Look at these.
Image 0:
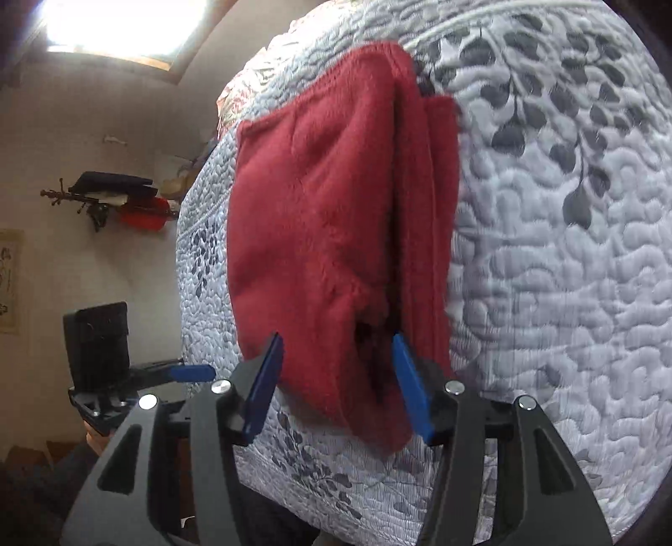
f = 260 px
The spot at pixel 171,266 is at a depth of 2176 millimeters.
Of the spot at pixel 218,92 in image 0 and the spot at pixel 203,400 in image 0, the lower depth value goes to the spot at pixel 203,400 in image 0.
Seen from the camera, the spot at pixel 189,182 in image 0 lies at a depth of 2169 millimeters.
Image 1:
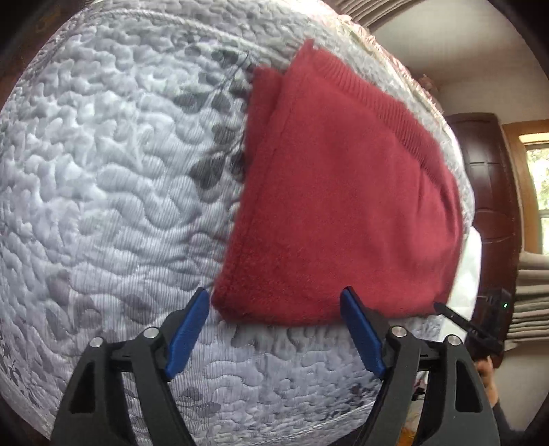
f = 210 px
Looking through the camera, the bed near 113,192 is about 114 millimeters away.
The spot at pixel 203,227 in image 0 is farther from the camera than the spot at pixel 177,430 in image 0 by 421 millimeters.
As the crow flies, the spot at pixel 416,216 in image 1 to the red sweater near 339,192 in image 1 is 154 millimeters.
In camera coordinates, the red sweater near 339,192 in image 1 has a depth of 188 millimeters.
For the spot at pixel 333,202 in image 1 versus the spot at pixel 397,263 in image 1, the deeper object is the spot at pixel 397,263 in image 1.
